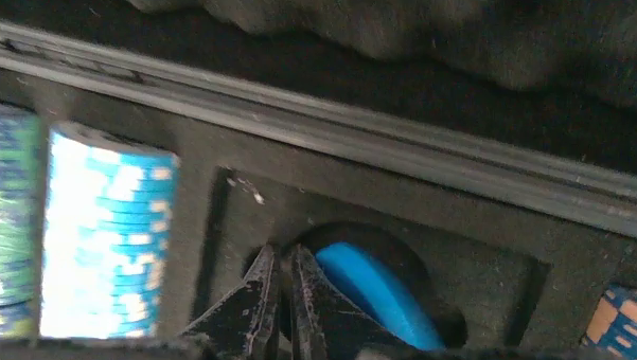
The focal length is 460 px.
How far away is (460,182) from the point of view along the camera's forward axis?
11.2cm

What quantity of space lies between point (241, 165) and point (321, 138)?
0.025m

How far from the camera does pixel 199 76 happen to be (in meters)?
0.118

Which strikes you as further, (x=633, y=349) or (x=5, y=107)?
(x=5, y=107)

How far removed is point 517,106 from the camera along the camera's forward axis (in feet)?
0.355

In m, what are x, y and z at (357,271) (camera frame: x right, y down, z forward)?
(0.010, 0.025, 0.123)

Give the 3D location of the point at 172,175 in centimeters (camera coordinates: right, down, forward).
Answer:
(-4.2, -0.1, 13.0)

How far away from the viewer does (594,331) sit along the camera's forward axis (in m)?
0.110

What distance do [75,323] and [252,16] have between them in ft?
0.340

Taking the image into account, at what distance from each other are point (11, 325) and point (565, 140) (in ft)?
0.601

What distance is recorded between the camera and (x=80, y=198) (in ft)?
0.398

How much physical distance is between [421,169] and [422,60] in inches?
1.06

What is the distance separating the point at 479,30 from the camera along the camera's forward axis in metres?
0.103

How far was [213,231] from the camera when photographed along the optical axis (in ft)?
0.455

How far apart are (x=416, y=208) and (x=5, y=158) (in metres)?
0.124

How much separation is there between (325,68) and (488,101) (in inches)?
1.55

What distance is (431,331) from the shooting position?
0.397 ft

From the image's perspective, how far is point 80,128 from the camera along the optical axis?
133mm

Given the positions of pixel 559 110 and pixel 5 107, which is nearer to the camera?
pixel 559 110

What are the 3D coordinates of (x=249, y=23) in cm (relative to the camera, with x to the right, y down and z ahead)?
(-1.8, -4.0, 11.8)
